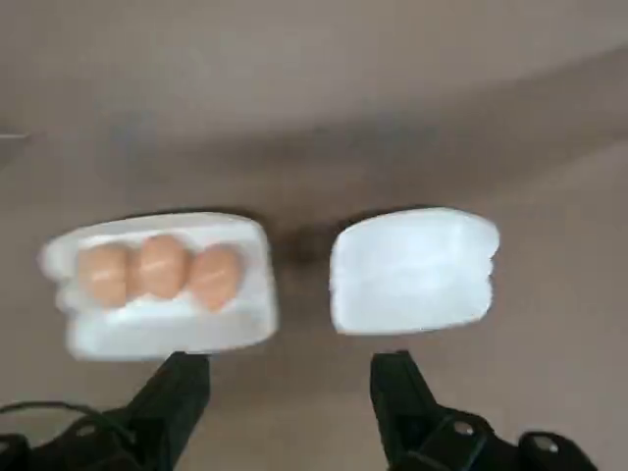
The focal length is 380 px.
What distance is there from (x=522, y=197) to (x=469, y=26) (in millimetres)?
157

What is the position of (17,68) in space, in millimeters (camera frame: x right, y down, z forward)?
(-218, -125, 275)

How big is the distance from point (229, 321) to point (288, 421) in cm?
15.4

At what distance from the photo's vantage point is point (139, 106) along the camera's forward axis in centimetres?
29.2

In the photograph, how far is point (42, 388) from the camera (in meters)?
0.36

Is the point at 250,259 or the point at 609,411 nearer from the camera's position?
the point at 250,259

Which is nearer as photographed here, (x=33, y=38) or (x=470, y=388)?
(x=33, y=38)

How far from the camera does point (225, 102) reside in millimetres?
298

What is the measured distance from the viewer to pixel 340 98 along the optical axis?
1.005ft

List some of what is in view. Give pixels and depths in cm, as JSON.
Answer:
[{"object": "white snack box", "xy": [412, 269], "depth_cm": 33.8}]

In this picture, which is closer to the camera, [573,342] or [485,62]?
[485,62]

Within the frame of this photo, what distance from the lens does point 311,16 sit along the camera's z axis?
284mm

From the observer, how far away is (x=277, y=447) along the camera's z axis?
1.377ft

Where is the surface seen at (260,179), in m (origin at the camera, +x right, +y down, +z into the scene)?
(-0.048, -0.051, 0.321)

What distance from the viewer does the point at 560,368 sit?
427mm

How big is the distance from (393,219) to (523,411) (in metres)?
0.31

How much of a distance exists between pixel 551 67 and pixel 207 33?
0.28 meters

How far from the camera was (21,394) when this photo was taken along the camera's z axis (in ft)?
1.19
